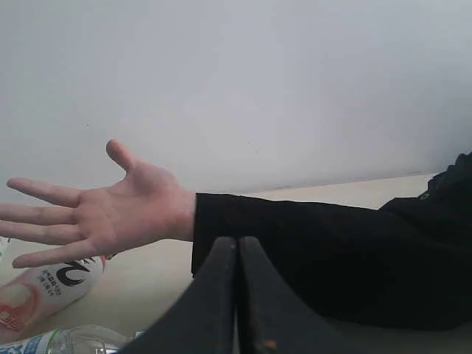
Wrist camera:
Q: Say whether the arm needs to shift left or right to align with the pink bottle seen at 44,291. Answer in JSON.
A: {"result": "left"}
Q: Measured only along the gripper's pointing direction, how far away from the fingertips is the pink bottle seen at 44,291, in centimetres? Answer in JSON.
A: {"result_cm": 24.1}
